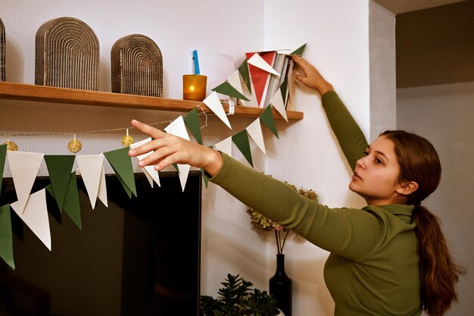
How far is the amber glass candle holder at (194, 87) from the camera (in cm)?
164.9
